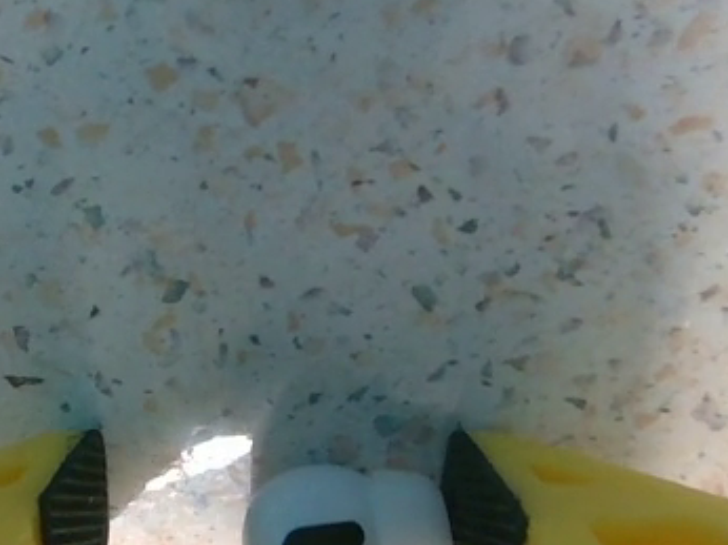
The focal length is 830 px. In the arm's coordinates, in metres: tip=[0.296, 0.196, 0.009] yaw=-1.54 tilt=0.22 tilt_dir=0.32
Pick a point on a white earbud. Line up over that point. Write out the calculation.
White earbud: at (344, 541)
Where the gripper would land: (276, 474)
Error right in the image ≈ 0.008 m
Error up in the image ≈ 0.000 m
Image right, in the arm's axes = (cos(yaw), sin(yaw)) = (cos(-1.54), sin(-1.54)) = (0.031, -1.000)
Image up, in the arm's axes = (-sin(yaw), cos(yaw)) = (1.000, 0.031)
Move = error right × image right + error up × image up = 0.008 × (0.031, -1.000) + 0.000 × (1.000, 0.031) = (0.000, -0.008) m
Goal = tip + move = (0.296, 0.196) + (0.000, -0.008) = (0.296, 0.188) m
Distance to move = √(0.000² + (-0.008)²) = 0.008 m
Already lined up (within 0.02 m)? 0.008 < 0.02, so yes
